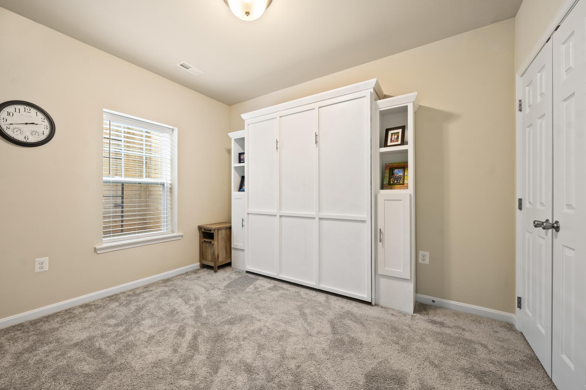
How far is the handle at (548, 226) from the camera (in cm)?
131.0
